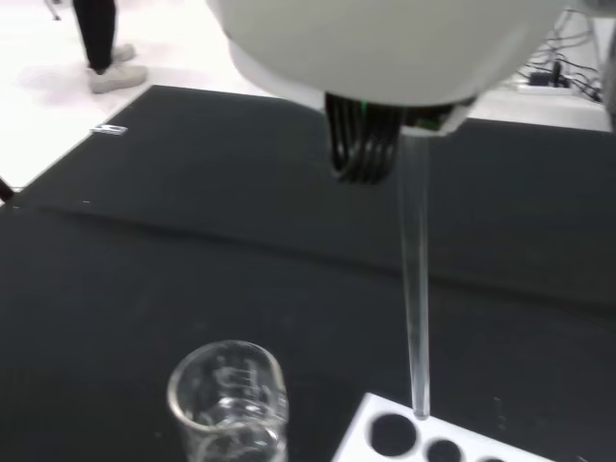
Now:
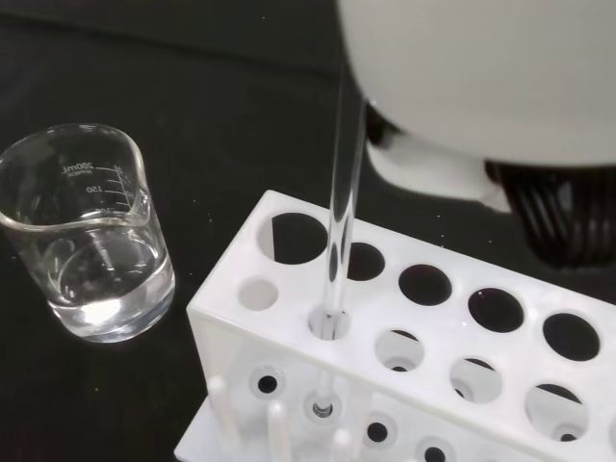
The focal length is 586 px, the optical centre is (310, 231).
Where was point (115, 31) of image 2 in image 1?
[225, 235]
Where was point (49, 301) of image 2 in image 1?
out of view
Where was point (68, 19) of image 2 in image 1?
[189, 225]
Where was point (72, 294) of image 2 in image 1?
out of view
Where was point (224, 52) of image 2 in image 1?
[313, 252]
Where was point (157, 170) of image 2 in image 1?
hidden
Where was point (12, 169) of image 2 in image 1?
[188, 378]
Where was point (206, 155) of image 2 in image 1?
[305, 343]
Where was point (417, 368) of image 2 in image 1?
out of view
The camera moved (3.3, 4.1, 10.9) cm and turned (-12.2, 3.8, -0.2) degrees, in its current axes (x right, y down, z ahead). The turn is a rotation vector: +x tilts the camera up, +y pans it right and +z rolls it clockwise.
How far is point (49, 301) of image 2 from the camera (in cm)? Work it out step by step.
Match in image 1: out of view, so can't triangulate
Depth: about 29.7 cm
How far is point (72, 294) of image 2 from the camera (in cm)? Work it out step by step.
Match in image 1: out of view, so can't triangulate
Depth: about 28.4 cm
